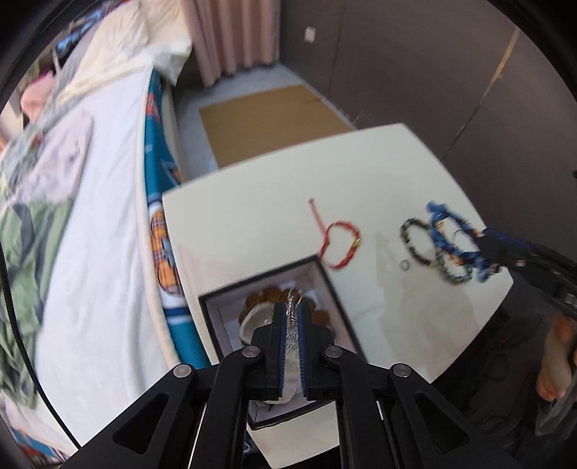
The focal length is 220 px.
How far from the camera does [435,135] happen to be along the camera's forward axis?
22.84 inches

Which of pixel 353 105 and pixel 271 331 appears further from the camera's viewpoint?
pixel 353 105

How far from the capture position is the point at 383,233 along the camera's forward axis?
25.7cm

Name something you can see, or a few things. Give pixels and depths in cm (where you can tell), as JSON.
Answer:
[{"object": "silver chain", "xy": [290, 327]}, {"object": "open black jewelry box", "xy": [326, 284], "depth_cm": 17.6}, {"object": "red cord bracelet", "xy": [339, 245]}, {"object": "white bangle", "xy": [248, 319]}, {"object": "small ring", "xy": [405, 264]}]

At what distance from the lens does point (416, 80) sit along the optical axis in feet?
1.69

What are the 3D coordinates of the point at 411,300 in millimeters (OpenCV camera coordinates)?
(141, 57, 226)

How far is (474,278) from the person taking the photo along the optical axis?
23.5cm

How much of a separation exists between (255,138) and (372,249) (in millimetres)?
878

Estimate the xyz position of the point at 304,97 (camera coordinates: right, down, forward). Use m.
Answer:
(0.086, -0.892, 1.071)

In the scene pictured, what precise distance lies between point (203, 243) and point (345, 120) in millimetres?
1087

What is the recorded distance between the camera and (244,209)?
260 millimetres

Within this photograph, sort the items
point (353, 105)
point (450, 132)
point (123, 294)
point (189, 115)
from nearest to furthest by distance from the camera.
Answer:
1. point (123, 294)
2. point (450, 132)
3. point (353, 105)
4. point (189, 115)

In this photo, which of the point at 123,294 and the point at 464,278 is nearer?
the point at 123,294

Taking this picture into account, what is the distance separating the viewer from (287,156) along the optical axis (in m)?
0.30

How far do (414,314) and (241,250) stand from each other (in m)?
0.21

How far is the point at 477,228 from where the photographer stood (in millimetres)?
264

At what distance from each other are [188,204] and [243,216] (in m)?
0.08

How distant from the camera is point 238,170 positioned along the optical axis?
0.28m
